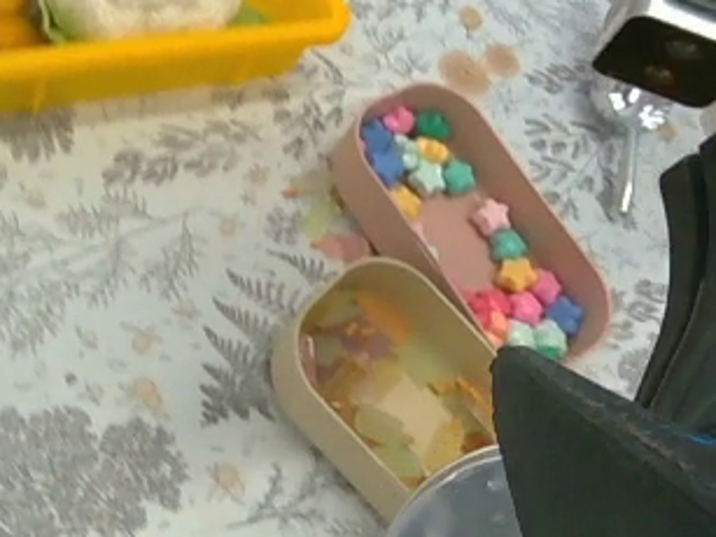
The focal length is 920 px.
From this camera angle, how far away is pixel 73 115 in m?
0.500

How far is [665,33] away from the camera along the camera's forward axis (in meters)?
0.285

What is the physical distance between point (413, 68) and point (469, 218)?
0.388 ft

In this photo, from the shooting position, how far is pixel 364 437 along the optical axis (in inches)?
18.95

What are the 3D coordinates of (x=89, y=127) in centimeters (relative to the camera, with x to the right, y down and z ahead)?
(-15.2, -8.0, 50.1)

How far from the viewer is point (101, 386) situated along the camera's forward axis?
1.457 feet

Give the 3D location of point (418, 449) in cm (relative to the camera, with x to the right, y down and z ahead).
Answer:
(3.1, 9.7, 50.4)

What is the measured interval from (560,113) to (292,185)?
0.771ft

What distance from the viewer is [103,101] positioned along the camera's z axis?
51.2 cm

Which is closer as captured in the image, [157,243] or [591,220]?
[157,243]

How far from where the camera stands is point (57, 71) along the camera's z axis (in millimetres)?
441

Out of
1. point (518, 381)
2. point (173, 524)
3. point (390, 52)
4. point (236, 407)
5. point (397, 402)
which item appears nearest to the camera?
point (518, 381)

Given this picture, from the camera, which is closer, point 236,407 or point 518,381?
point 518,381

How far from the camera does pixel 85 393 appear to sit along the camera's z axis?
439 millimetres

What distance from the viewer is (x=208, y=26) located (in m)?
0.501

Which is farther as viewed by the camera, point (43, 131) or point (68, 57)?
point (43, 131)

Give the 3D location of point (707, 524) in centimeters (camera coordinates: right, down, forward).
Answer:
(3.1, 2.3, 8.8)

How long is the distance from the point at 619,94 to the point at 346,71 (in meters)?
0.225

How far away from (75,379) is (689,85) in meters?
0.300

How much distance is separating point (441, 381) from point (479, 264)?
0.088 m

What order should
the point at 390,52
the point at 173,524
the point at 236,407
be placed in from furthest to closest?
1. the point at 390,52
2. the point at 236,407
3. the point at 173,524

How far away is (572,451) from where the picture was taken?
0.121m

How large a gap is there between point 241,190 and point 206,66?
0.074 m
